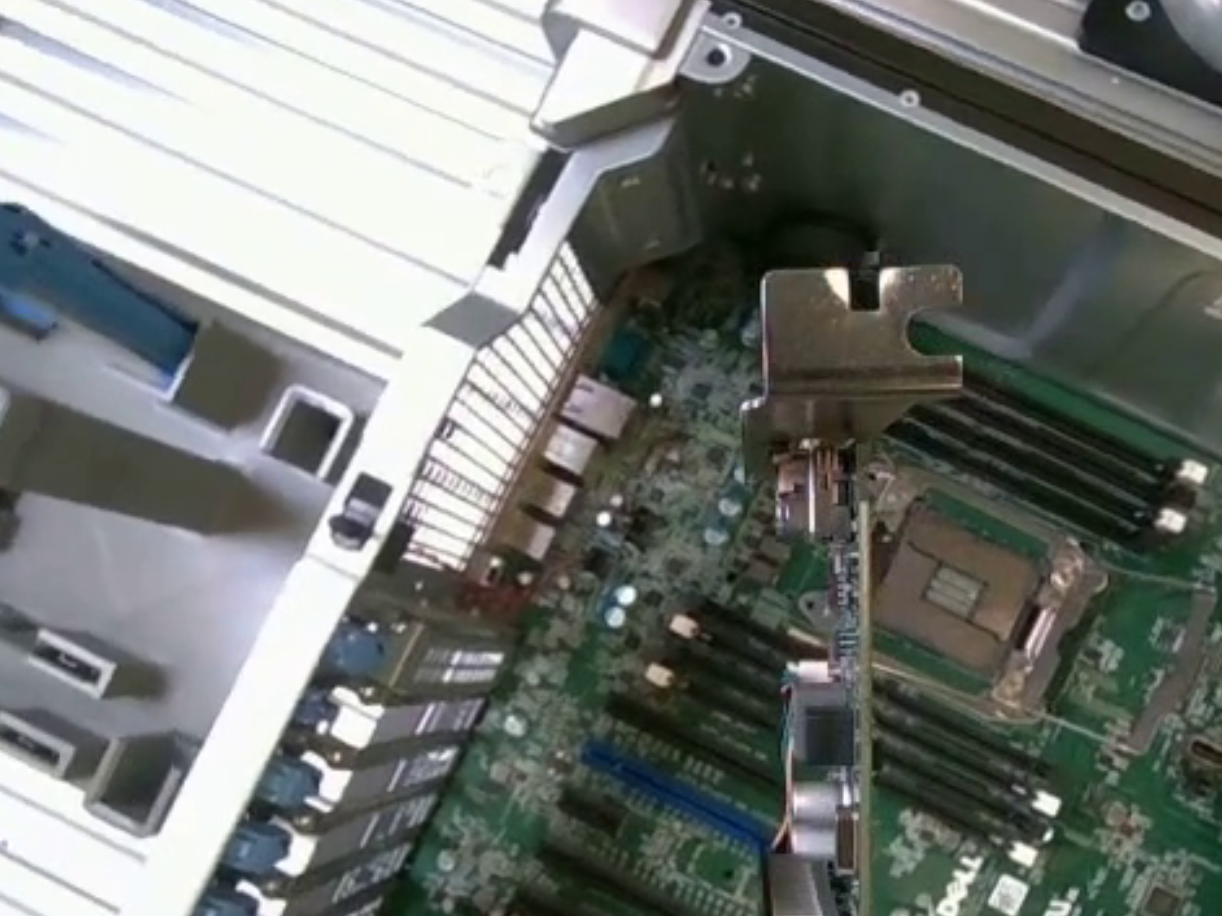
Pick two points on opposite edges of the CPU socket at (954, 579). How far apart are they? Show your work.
Real size ≈ 7.1 cm
Edge pixels: (893, 548), (1061, 635)
Size in pixels = √((1061 - 893)² + (635 - 548)²) = 189 px
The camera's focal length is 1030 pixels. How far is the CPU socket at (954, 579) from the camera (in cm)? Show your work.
Distance = focal length · real size / size in pixels = 1030 · 7.1 / 189 = 38.7 cm
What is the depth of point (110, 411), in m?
0.431
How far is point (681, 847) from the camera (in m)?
0.390
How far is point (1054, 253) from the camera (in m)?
0.297
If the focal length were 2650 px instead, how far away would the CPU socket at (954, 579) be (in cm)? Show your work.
Distance = focal length · real size / size in pixels = 2650 · 7.1 / 189 = 99.6 cm
